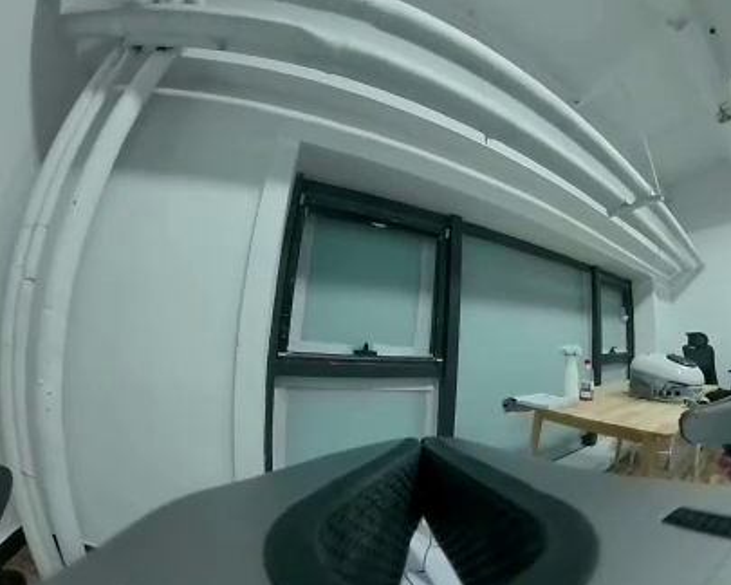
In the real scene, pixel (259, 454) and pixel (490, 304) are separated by 1.45 metres, point to point.
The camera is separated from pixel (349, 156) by 1.09 metres.
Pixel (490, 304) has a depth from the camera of 1.58 metres.
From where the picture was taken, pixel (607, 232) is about 1.66 metres away.
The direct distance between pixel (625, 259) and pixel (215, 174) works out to 3.05 metres.
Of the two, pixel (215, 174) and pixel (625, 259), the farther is pixel (625, 259).
